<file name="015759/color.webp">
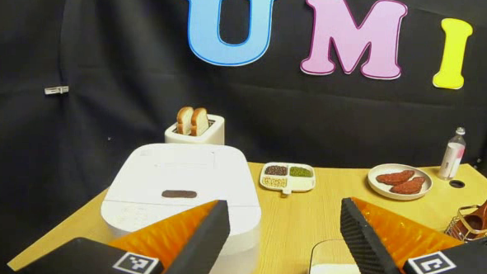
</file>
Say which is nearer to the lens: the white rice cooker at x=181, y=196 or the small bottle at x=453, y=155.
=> The white rice cooker.
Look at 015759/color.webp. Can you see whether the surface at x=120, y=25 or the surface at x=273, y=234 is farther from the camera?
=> The surface at x=120, y=25.
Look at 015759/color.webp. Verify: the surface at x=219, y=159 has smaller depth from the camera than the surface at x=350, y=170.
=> Yes.
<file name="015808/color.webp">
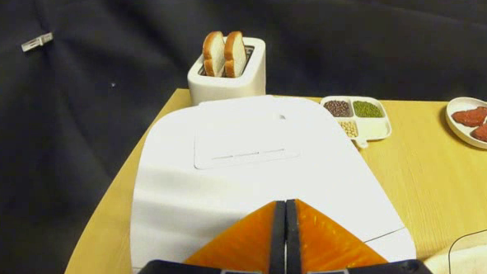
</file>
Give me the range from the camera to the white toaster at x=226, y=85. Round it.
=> 44 centimetres.
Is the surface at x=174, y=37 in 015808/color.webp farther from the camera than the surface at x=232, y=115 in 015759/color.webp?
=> No.
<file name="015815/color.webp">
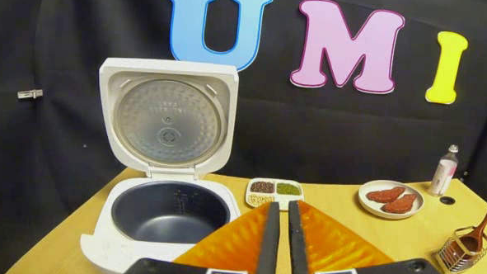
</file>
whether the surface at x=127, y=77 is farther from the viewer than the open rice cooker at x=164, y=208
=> No.
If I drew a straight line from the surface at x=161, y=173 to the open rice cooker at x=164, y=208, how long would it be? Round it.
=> 9 centimetres.
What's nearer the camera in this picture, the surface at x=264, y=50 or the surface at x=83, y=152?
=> The surface at x=264, y=50.
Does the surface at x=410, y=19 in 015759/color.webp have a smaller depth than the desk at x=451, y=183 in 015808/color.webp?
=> No.
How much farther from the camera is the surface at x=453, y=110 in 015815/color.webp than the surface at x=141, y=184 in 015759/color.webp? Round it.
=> 32 centimetres.
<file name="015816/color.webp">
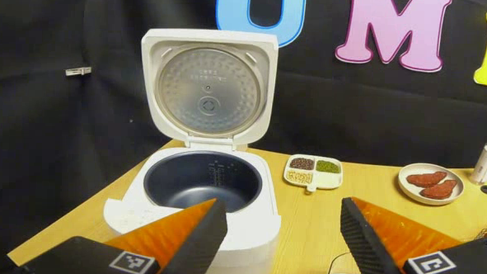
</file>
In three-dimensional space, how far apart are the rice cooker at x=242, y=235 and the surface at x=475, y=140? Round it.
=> 87 centimetres.
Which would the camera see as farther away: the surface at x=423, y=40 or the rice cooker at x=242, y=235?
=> The surface at x=423, y=40.
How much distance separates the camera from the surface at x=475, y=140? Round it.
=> 65 centimetres.
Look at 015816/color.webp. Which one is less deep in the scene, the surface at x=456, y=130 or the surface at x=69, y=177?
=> The surface at x=456, y=130.
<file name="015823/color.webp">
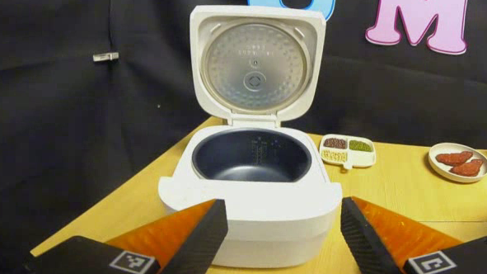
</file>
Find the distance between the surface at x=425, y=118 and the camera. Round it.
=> 71 centimetres.
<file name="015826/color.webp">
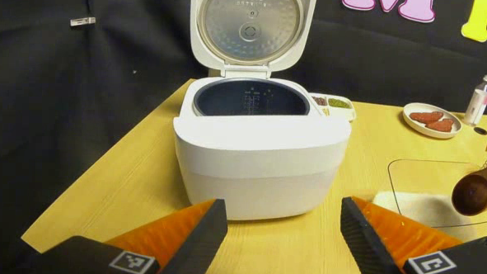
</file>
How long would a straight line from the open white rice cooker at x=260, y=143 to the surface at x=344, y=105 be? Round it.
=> 56 centimetres.
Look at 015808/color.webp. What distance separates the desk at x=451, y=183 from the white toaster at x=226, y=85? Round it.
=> 47 centimetres.
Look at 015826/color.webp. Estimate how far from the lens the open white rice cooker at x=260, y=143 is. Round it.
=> 29 centimetres.
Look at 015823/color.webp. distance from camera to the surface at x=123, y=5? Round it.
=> 79 centimetres.
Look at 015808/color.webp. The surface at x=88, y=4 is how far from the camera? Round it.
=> 54 centimetres.
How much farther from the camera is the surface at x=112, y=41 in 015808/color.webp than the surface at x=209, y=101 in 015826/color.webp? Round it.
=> 13 centimetres.
